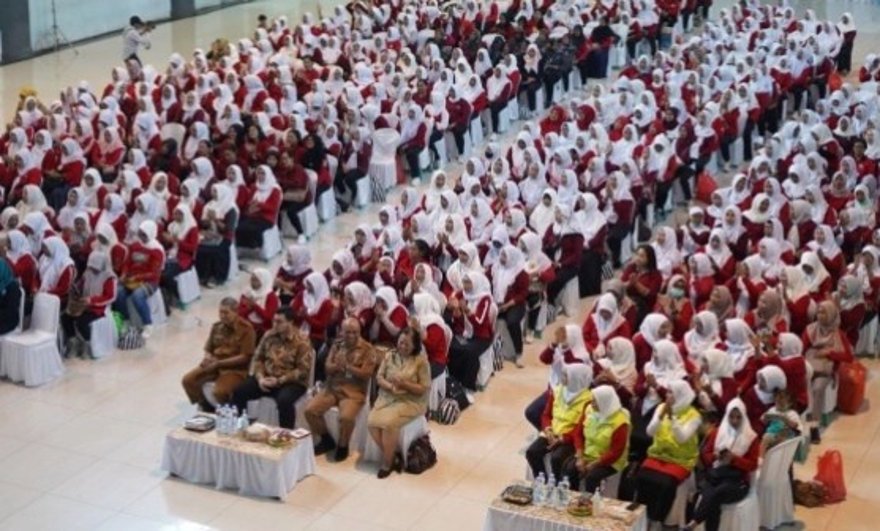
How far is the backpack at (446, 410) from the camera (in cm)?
1229.7
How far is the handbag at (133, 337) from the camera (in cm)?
1380.5
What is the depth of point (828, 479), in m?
10.852
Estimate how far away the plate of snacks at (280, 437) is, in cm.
1100.8
